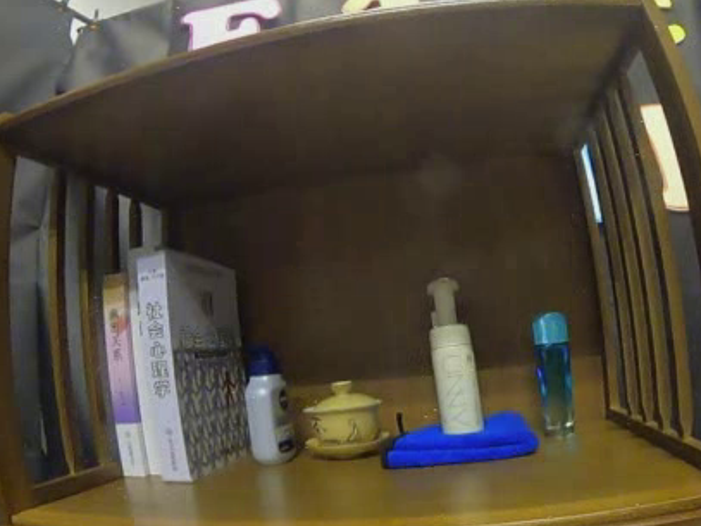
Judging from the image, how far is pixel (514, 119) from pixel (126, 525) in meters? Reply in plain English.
Taking depth into account, pixel (514, 119) and pixel (126, 525) are 0.546 m apart.
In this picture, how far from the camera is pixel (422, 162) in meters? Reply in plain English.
The range from the camera to pixel (422, 162) is 0.677 m.
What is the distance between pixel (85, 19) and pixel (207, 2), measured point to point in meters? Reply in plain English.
Measured point to point, pixel (85, 19) and pixel (207, 2) are 0.419 m apart.
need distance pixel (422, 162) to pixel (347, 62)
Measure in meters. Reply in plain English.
The real-world distance between pixel (422, 162) and pixel (347, 62) is approximately 0.267 m.
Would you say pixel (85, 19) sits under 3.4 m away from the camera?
yes
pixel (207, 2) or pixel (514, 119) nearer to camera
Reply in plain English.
Of pixel (207, 2) and pixel (514, 119), the one in front from the camera's view is pixel (514, 119).
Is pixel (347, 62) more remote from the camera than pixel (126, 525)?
yes
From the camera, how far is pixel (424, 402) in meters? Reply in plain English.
The range from the camera to pixel (424, 402) is 0.641 m.
